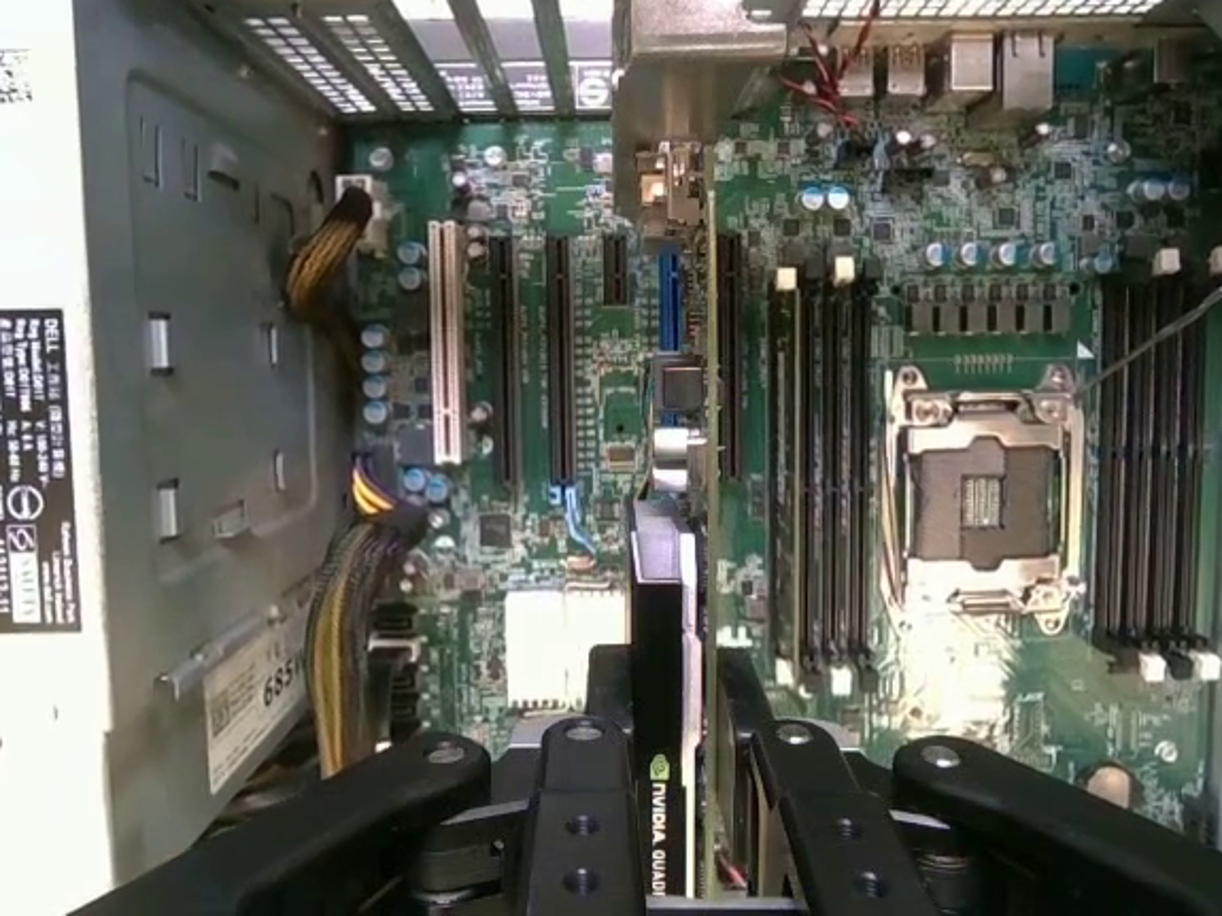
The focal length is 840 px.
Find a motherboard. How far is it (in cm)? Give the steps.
Location: (961, 532)
Opposite edges: (356, 425), (1214, 439)
Span in the image = √((1214 − 356)² + (439 − 425)²) = 858 px
Physical span ≈ 32.0 cm
Depth = focal length × physical span / span in the image = 840 × 32.0 / 858 = 31.3 cm
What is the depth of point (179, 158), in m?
0.198
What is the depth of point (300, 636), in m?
0.272
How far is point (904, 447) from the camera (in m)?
0.308
